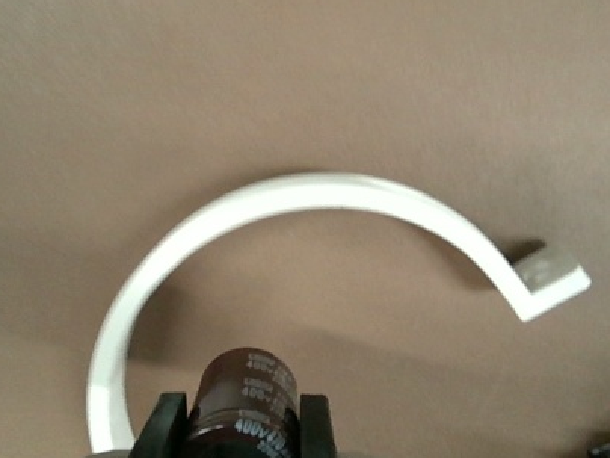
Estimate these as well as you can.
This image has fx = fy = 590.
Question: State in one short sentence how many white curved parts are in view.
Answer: There is one white curved part.

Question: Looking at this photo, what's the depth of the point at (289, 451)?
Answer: 135 millimeters

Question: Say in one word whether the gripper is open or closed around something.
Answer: Open

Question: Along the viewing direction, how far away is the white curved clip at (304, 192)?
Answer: 184 millimeters

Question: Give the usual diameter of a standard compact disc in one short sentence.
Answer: A standard compact disc is 12 centimetres in diameter.

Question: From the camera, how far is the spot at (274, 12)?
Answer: 191 millimeters

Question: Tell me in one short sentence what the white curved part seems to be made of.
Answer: It seems to be made of plastic.

